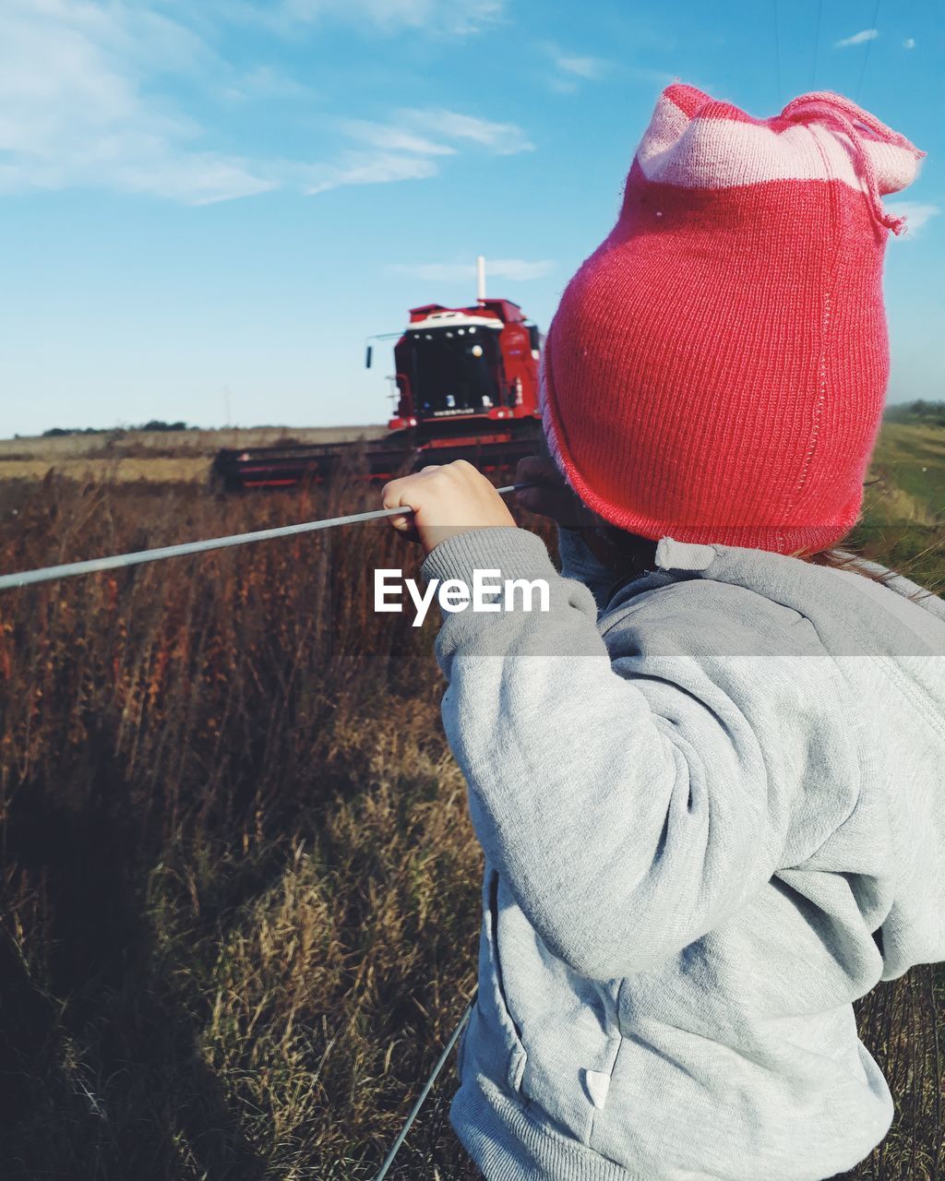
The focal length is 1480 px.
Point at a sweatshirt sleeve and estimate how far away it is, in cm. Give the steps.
Pixel: (600, 768)
Edge pixels: (455, 538), (703, 931)
Apparent size = √((703 − 455)² + (931 − 538)²) = 465 px
Actual size ≈ 21.4 cm
Distance = focal length × actual size / apparent size = 1480 × 21.4 / 465 = 68.1 cm
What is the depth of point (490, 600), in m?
0.731
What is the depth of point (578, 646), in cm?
70.5
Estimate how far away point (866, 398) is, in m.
0.830
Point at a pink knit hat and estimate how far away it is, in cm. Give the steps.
Pixel: (734, 328)
Edge pixels: (677, 538), (797, 98)
Apparent size = √((797 − 677)² + (538 − 98)²) = 456 px
Actual size ≈ 25.6 cm
Distance = focal length × actual size / apparent size = 1480 × 25.6 / 456 = 83.1 cm
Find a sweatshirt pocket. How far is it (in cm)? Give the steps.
Pixel: (494, 1002)
Edge pixels: (487, 874), (503, 1084)
Apparent size = √((503 − 487)² + (1084 − 874)²) = 211 px
Actual size ≈ 12.2 cm
Distance = focal length × actual size / apparent size = 1480 × 12.2 / 211 = 85.6 cm
